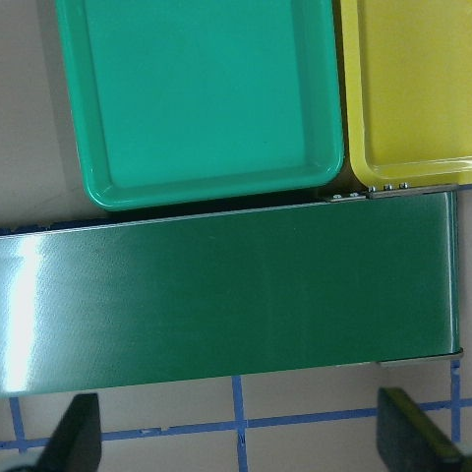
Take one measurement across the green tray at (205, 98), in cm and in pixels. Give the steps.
Physical size ~ 25.1 cm
Opposite edges: (71, 106), (337, 85)
Size in pixels = sqrt((337 - 71)**2 + (106 - 85)**2) = 267 px
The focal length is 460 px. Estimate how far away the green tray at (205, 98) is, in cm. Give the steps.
Depth = focal length * physical size / size in pixels = 460 * 25.1 / 267 = 43.2 cm
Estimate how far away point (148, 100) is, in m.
0.45
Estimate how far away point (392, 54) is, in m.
0.45
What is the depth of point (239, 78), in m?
0.45
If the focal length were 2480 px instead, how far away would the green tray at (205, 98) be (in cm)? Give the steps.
Depth = focal length * physical size / size in pixels = 2480 * 25.1 / 267 = 233.1 cm
